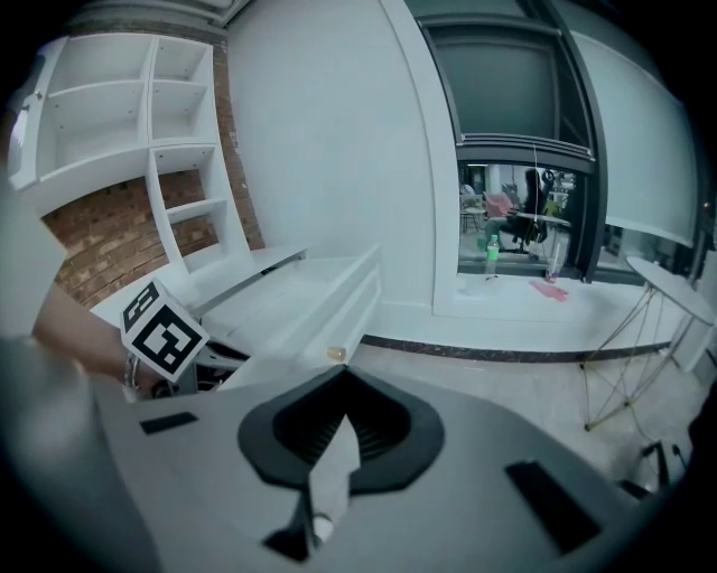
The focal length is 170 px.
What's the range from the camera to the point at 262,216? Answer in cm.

92.3 centimetres from the camera.

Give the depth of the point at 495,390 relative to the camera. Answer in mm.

That's 605 millimetres.

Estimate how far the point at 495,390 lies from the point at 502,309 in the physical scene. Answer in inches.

My estimate is 16.3 inches.

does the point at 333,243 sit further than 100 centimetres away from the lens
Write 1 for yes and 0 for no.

0

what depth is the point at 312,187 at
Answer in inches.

Its depth is about 28.1 inches.

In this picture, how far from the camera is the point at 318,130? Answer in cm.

Roughly 56.9 centimetres from the viewpoint.

